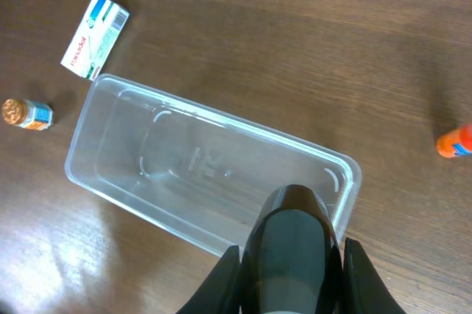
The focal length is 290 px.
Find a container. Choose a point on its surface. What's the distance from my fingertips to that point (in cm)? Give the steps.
Where the fingertips would meet: pixel (275, 262), depth: about 9.5 cm
Container: pixel (187, 164), depth: about 40.3 cm
Forward = object depth - fingertip depth = 40.3 - 9.5 = 30.8 cm
Right of the fingertips: about -12.5 cm
Down from the fingertips: about -2.5 cm
Distance = sqrt(forward^2 + right^2 + down^2) = sqrt(30.8^2 + (-12.5)^2 + (-2.5)^2) = 33.3 cm
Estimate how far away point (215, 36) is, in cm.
40.6
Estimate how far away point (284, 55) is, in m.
0.379
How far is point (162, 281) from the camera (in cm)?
40.1
